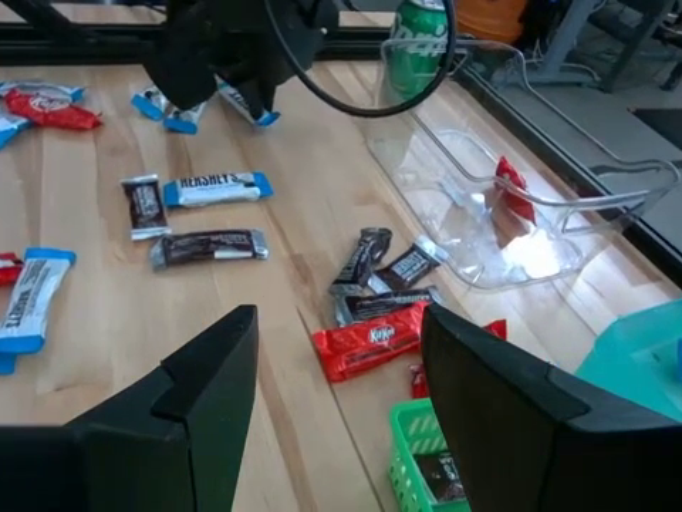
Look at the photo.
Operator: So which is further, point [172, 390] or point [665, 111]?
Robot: point [665, 111]
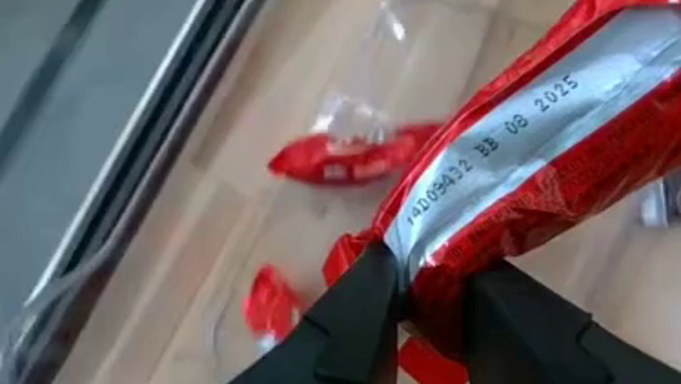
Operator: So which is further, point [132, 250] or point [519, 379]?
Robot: point [132, 250]
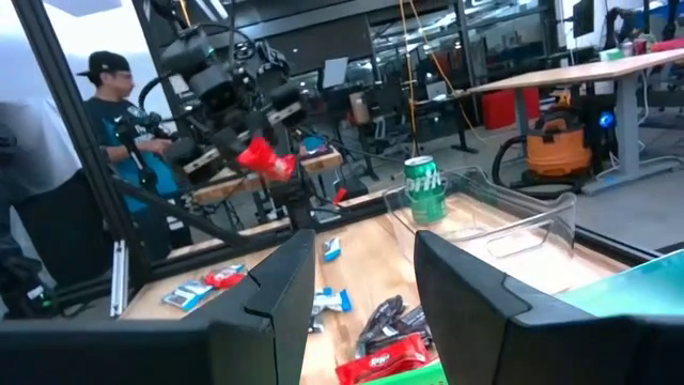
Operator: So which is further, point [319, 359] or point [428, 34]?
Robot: point [428, 34]
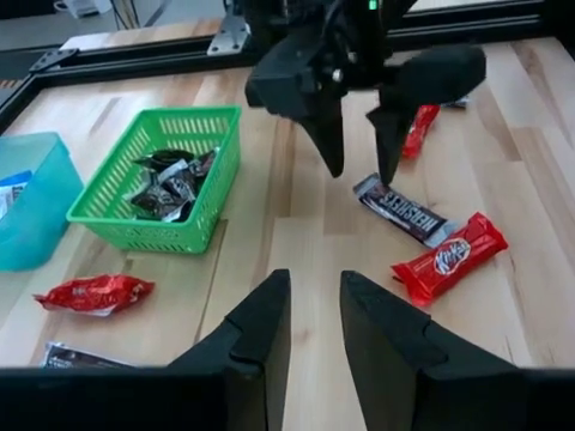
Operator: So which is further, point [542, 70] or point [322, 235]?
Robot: point [542, 70]
